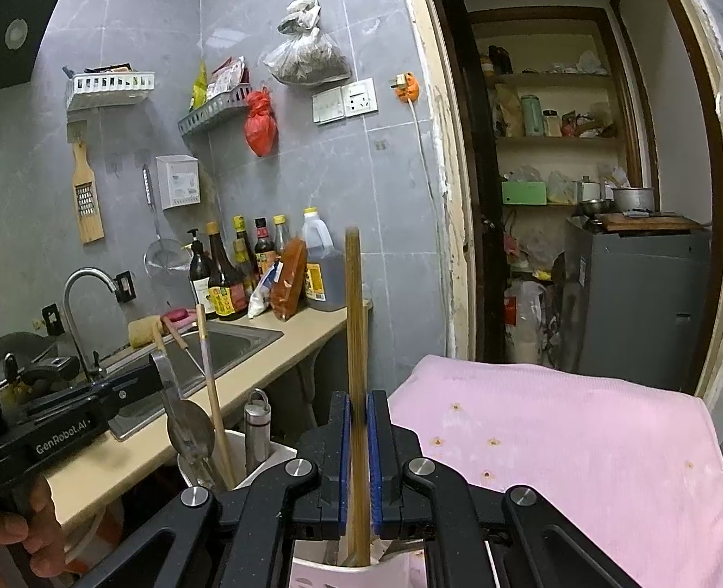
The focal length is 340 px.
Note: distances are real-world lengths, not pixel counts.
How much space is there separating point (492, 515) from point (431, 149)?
2.359 feet

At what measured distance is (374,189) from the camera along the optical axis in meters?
0.76

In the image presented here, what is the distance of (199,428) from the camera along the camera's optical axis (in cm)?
20.9

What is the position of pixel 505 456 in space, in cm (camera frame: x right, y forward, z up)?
(16.0, 31.2, -17.6)

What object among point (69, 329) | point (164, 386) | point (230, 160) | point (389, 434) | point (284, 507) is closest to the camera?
point (284, 507)

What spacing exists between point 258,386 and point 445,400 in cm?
31.1

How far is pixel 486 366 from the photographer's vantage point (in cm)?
47.2

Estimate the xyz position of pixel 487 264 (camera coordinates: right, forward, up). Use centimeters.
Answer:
(58.0, 146.5, 14.3)

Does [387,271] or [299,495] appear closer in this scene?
[299,495]

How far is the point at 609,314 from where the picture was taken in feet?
2.80

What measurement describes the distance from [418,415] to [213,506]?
14.51 inches

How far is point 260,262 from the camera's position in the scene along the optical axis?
0.92 metres

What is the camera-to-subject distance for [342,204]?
32.02 inches

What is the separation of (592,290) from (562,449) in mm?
774

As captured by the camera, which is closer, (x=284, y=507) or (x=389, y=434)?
(x=284, y=507)

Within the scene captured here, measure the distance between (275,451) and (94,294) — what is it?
80.1cm

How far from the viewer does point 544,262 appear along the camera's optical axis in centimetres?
166.9

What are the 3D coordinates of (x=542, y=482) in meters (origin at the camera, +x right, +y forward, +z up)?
(0.189, 0.266, -0.189)

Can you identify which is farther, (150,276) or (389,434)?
(150,276)

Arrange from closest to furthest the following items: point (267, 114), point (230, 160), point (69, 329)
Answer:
1. point (69, 329)
2. point (267, 114)
3. point (230, 160)

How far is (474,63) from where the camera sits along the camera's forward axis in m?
1.25

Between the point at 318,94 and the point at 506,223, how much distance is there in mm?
1480

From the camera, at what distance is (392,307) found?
0.84 metres
